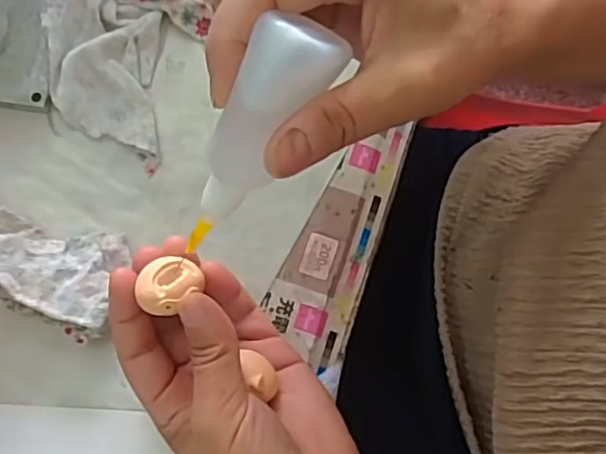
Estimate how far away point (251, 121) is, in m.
0.220
